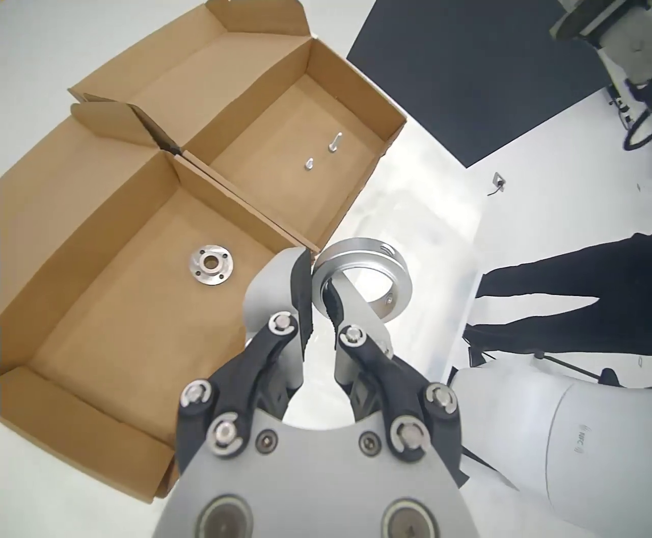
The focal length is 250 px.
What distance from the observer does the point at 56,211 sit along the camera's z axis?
0.265m

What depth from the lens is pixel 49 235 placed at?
9.64 inches

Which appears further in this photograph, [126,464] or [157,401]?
[157,401]

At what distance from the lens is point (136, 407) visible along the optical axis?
282 millimetres

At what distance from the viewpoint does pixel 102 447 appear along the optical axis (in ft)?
0.763

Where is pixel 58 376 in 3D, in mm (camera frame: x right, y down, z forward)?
(-302, 121, 259)

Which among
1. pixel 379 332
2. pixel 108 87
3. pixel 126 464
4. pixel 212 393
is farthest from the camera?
pixel 108 87

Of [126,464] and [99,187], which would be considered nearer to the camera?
[126,464]

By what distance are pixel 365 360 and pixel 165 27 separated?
0.634 metres

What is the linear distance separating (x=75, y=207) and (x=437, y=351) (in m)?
0.561

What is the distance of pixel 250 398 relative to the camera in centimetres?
6.7

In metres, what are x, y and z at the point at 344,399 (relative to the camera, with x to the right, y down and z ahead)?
(0.041, 0.195, 0.372)

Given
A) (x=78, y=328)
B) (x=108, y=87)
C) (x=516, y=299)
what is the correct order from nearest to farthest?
(x=78, y=328), (x=108, y=87), (x=516, y=299)

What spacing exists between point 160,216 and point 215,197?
0.083 metres

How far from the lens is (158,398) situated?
29.2 cm

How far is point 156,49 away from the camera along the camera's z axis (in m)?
0.392

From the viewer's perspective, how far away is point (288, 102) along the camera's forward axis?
1.397 ft

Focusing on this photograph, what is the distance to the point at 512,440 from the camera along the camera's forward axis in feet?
1.147

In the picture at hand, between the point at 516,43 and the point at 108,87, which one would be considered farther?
the point at 516,43

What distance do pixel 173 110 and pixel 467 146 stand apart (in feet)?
3.904

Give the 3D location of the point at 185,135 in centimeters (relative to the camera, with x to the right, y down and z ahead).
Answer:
(-16.5, -17.2, 29.6)

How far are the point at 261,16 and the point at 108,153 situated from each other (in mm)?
361

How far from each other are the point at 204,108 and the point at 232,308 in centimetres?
27.6
